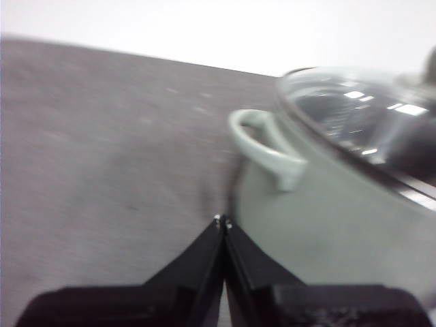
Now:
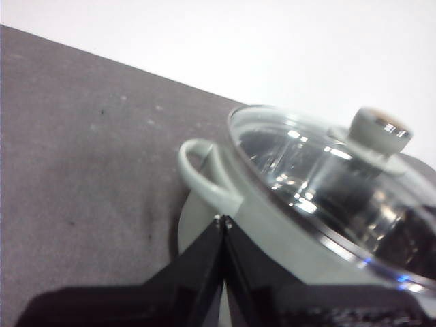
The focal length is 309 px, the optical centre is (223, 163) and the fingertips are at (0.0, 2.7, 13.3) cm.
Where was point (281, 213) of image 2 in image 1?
[352, 169]
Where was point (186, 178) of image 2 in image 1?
[240, 145]
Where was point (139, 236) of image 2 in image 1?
[197, 216]
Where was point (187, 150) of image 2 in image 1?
[239, 119]
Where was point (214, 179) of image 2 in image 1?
[270, 146]
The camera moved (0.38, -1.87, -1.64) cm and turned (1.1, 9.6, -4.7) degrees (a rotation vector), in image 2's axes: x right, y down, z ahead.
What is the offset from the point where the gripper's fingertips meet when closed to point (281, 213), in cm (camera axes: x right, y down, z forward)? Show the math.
Same point in image 1: (352, 169)
Lens distortion: small
With the camera's turn undone = (352, 169) rotated by (-1.1, -9.6, 4.7) degrees = (294, 182)
Disparity in y = 182 − 213 = -31 px
Pixels from centre = 182 − 163 = 19 px
Depth = (focal length × move down − pixels from centre × move ahead) / disparity = (309 × (-1.87) − 19 × (-1.64)) / (-31) = (-577.83 − (-31.16)) / (-31) = -546.67 / (-31) = 17.6 cm
Right of the camera = (x − centre x) × depth / focal length = (281 − 223) × 17.6 / 309 = 3.3 cm
Down from the camera = (y − centre y) × depth / focal length = (213 − 163) × 17.6 / 309 = 2.8 cm
From the fingertips = (right, down, depth) − fingertips = (3.3, 2.8, 17.6) − (0.0, 2.7, 13.3) = (3.3, 0.1, 4.3) cm
Would closing now pinch that exact spot? no
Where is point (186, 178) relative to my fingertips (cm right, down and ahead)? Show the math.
Same point in image 1: (240, 145)
Lens distortion: small
With the camera's turn undone = (240, 145) rotated by (-1.1, -9.6, 4.7) degrees = (189, 150)
Disparity in y = 150 − 178 = -28 px
Pixels from centre = 150 − 163 = -13 px
Depth = (focal length × move down − pixels from centre × move ahead) / disparity = (309 × (-1.87) − (-13) × (-1.64)) / (-28) = (-577.83 − 21.32) / (-28) = -599.15 / (-28) = 21.4 cm
Right of the camera = (x − centre x) × depth / focal length = (186 − 223) × 21.4 / 309 = -2.6 cm
Down from the camera = (y − centre y) × depth / focal length = (178 − 163) × 21.4 / 309 = 1.0 cm
From the fingertips = (right, down, depth) − fingertips = (-2.6, 1.0, 21.4) − (0.0, 2.7, 13.3) = (-2.6, -1.7, 8.1) cm
Would closing now pinch that exact spot? no
